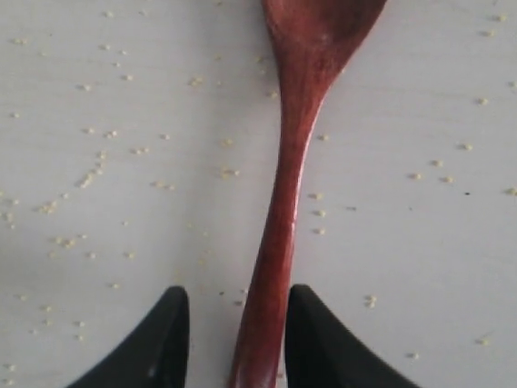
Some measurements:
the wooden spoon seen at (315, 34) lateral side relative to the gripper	Right.
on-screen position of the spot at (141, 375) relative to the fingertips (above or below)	Below.
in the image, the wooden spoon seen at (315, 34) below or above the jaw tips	Above.
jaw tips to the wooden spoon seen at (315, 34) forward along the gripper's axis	4.4 centimetres.
